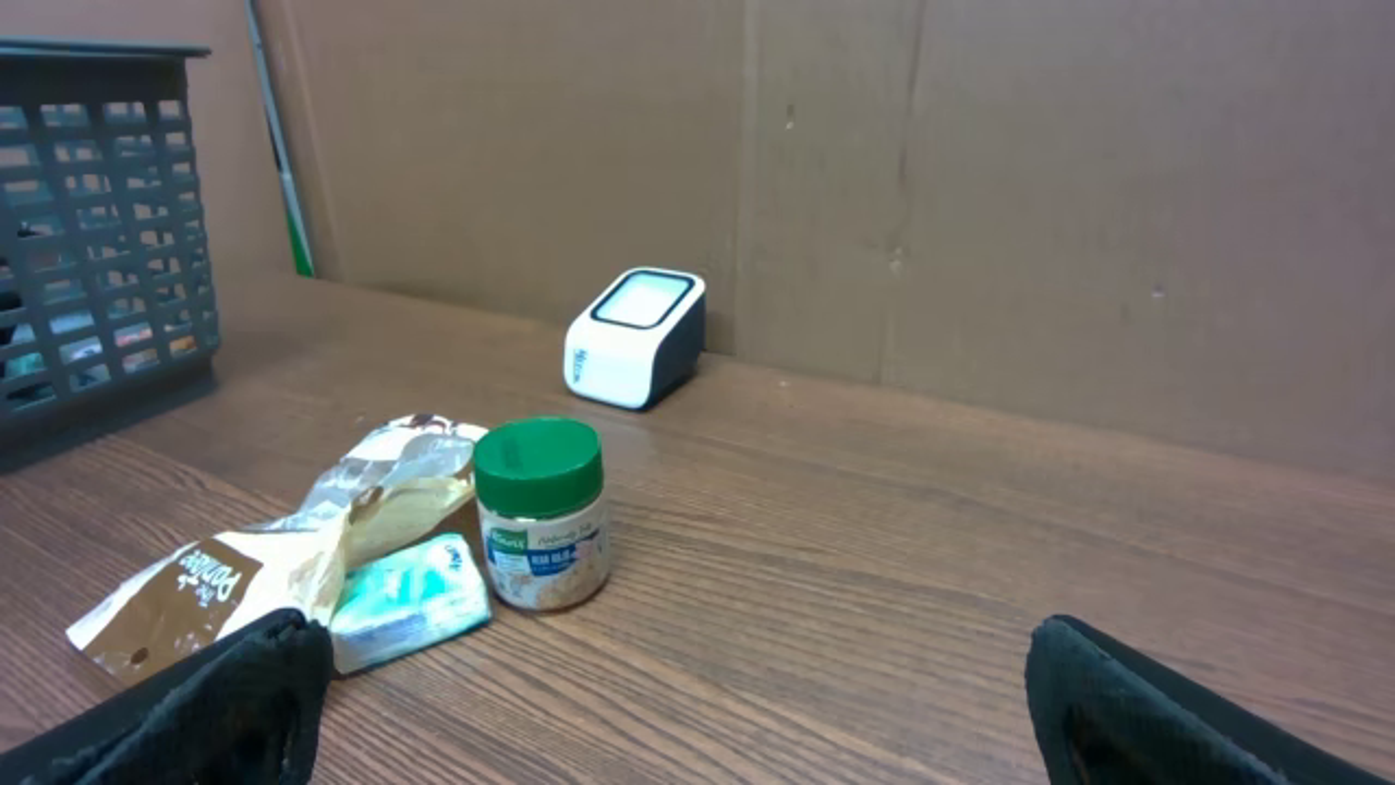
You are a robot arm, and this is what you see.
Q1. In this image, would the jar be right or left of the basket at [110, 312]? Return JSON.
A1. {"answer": "right"}

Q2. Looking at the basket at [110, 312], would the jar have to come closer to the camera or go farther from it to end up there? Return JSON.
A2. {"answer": "farther"}

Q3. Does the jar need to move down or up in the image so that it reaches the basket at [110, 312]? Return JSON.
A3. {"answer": "up"}

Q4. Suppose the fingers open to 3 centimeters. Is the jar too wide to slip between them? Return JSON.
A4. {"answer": true}

